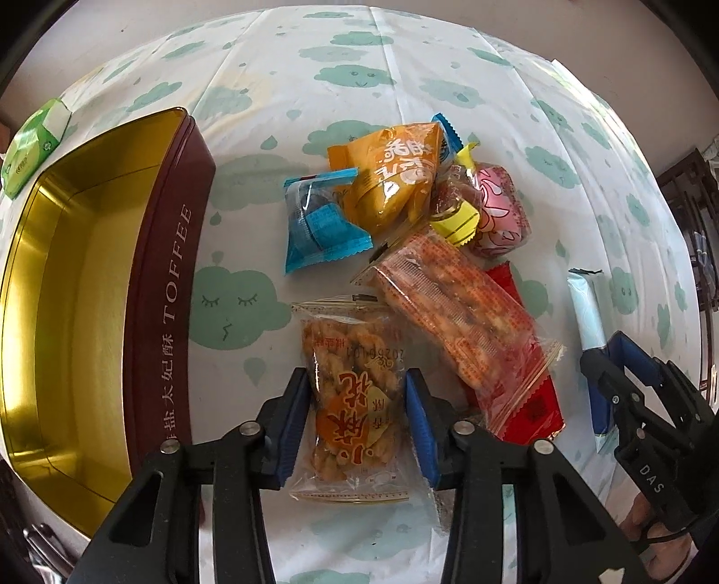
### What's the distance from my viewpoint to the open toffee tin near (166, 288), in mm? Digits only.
102

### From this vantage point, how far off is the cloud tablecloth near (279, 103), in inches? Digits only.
6.4

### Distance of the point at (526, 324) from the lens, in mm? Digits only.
108

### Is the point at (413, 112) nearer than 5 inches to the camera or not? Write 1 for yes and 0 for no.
0

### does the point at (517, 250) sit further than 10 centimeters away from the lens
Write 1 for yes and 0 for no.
1

